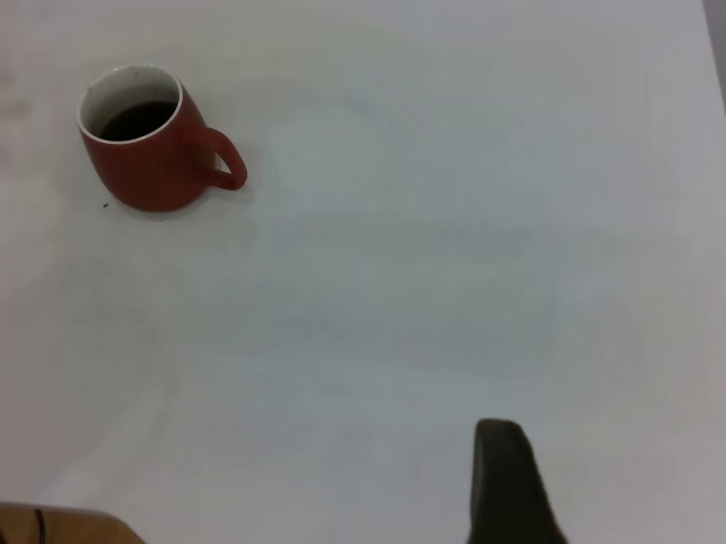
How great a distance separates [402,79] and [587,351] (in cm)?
30.3

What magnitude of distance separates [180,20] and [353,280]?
35.1 centimetres

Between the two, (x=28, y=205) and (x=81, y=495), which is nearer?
(x=81, y=495)

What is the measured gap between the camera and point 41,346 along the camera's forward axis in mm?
528

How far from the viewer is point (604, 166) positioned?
1.904 feet

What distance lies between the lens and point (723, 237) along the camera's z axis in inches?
21.26

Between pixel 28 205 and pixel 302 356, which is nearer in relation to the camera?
pixel 302 356

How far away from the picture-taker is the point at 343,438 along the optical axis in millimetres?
479

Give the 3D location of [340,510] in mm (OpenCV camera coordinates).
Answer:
(-10, 153, 456)

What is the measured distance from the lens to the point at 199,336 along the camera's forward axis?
52.5 cm

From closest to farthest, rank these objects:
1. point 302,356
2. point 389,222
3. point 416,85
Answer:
point 302,356 < point 389,222 < point 416,85

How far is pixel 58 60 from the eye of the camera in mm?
681

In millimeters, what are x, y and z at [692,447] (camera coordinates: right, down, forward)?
(223, 113, 463)

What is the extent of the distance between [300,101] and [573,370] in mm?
340

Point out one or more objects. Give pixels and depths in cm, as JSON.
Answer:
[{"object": "red cup", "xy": [154, 159], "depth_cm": 52.2}]

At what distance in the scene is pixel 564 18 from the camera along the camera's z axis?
0.67 metres

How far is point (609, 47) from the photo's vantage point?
0.65m

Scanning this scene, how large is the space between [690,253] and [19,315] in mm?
521
